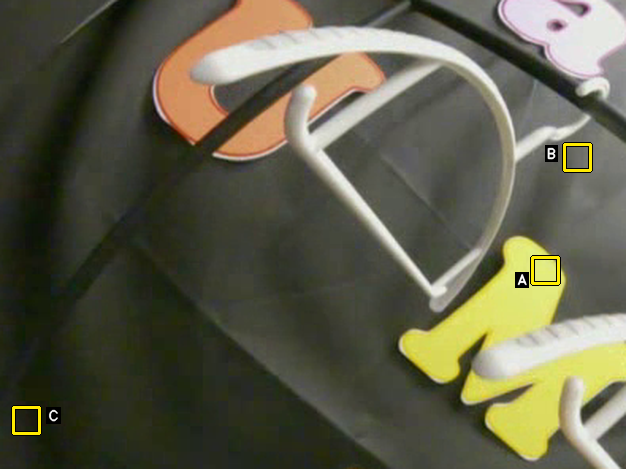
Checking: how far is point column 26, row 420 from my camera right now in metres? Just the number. 0.708
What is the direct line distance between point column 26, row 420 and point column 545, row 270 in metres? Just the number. 0.881
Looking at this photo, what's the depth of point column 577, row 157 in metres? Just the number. 0.691
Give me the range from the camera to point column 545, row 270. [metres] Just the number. 0.657
